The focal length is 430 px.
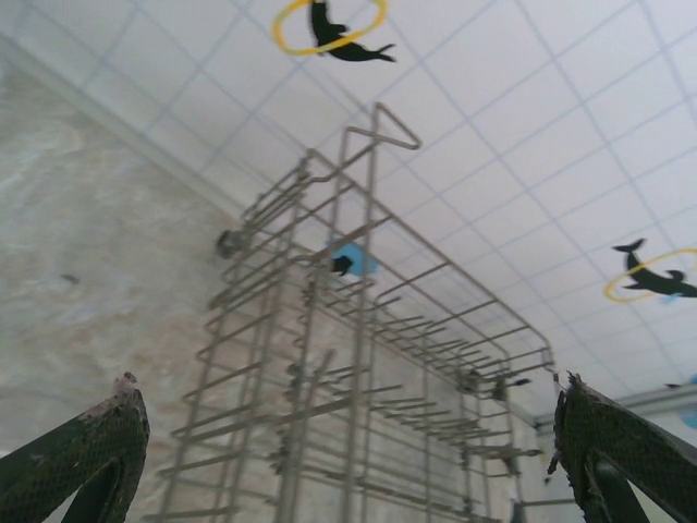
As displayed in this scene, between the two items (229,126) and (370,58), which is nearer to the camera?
(370,58)

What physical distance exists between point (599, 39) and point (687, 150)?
0.560ft

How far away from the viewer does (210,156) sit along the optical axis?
516 millimetres

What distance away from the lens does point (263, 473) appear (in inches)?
16.26

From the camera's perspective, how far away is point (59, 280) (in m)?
0.358

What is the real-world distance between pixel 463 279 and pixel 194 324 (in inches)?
15.18

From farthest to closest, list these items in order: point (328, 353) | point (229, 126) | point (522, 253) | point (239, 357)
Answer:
point (522, 253)
point (328, 353)
point (229, 126)
point (239, 357)

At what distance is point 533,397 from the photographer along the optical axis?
0.871m

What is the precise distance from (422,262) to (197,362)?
33.7cm

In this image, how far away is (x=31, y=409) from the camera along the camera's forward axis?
0.309 m

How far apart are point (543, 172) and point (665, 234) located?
19.3 cm

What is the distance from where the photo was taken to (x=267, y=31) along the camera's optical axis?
1.317 ft

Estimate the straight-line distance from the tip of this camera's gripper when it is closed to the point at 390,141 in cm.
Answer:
34.2

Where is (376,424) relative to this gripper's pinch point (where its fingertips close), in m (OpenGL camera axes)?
(0.036, -0.173, -0.451)

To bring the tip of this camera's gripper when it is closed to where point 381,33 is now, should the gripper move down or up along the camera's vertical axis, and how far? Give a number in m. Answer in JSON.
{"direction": "up", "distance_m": 0.246}

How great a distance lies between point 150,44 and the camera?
422 mm

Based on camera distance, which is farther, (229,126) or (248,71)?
(229,126)

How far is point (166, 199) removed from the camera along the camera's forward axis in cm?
46.9

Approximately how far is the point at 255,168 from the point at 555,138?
0.343 m

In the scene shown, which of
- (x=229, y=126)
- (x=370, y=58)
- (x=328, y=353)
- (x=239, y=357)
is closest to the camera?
(x=370, y=58)

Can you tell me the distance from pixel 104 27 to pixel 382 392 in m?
0.523

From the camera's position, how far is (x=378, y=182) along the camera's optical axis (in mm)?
521

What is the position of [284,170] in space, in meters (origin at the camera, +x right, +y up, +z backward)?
(-0.076, 0.113, -0.521)

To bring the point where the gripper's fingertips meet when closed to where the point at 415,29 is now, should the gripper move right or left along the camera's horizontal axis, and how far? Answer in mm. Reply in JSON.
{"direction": "right", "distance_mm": 61}

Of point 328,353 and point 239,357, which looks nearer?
point 239,357

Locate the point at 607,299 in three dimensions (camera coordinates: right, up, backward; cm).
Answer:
(38.6, -5.3, -62.9)

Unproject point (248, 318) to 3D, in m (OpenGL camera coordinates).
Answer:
(-0.110, -0.062, -0.479)
